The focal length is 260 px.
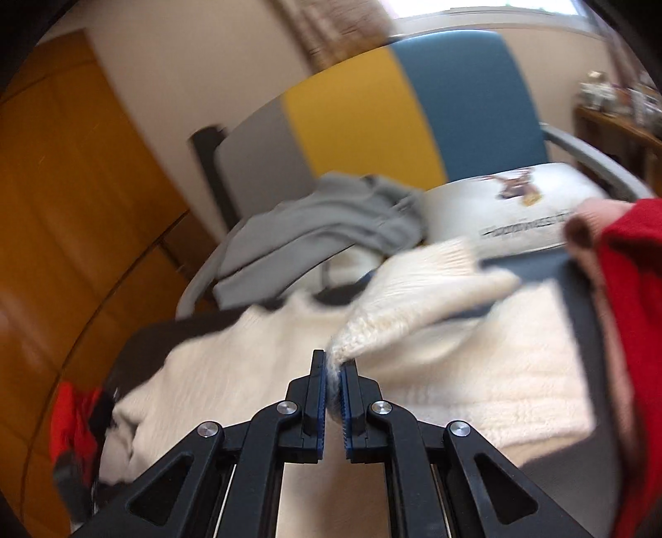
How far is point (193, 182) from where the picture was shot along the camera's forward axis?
3.919 feet

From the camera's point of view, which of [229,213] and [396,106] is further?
[229,213]

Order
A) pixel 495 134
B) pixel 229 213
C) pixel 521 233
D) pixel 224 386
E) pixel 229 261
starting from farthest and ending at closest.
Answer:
pixel 229 213 > pixel 229 261 > pixel 495 134 > pixel 521 233 > pixel 224 386

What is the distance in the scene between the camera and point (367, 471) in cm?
15.8

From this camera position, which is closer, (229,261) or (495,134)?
(495,134)

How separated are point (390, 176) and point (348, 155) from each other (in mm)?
140

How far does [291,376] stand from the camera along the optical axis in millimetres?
246

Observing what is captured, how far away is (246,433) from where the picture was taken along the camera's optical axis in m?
0.064

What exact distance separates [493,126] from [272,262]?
729 mm

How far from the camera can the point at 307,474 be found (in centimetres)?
17.2

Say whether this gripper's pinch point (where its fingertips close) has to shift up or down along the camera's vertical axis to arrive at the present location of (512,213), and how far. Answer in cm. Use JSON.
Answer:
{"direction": "up", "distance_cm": 18.4}

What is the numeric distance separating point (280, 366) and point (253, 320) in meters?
0.099

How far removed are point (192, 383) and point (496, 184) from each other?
70.4cm

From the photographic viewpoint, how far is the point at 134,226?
965 millimetres

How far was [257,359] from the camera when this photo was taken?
0.289 m

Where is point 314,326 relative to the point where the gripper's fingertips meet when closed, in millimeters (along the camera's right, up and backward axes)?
(-19, -4, -146)

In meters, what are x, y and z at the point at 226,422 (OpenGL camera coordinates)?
(-0.117, -0.150, -0.239)

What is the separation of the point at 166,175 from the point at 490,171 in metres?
1.582

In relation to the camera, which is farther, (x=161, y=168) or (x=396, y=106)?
(x=161, y=168)

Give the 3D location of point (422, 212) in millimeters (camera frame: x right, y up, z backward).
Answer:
(233, 194, -597)

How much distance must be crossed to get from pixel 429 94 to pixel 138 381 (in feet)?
3.473

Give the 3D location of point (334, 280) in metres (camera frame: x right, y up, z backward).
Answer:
(0.008, 0.018, -0.572)

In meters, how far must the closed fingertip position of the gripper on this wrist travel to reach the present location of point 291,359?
0.145

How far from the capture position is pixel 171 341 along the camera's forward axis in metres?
0.503

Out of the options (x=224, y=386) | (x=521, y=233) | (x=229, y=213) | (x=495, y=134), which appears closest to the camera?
(x=224, y=386)

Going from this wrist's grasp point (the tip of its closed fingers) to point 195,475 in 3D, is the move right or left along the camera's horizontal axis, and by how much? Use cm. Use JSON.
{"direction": "left", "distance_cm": 3.5}

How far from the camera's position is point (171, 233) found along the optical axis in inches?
46.01
